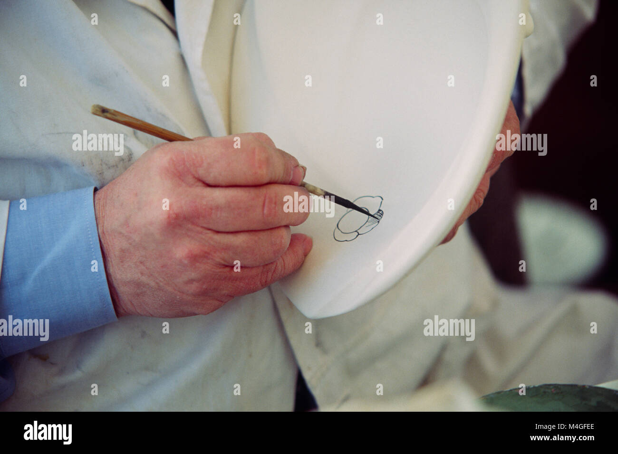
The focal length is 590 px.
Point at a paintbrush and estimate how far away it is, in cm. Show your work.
Pixel: (177, 138)
Edge pixels: (90, 108), (377, 217)
Span in the image = √((377 − 90)² + (217 − 108)²) = 307 px
Real span ≈ 18.5 cm
Depth = focal length × real span / span in the image = 590 × 18.5 / 307 = 35.6 cm
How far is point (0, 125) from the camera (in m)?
0.389
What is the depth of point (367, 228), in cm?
38.9
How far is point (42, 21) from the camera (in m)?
0.397
